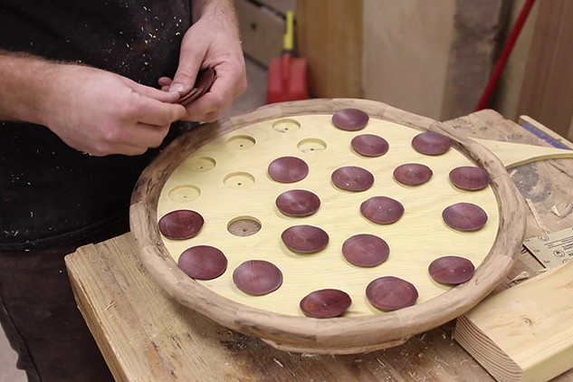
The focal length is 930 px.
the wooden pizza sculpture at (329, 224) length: 43.5 centimeters.
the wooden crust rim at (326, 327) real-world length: 38.3 centimeters.
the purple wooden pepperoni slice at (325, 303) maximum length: 5.0 centimeters.
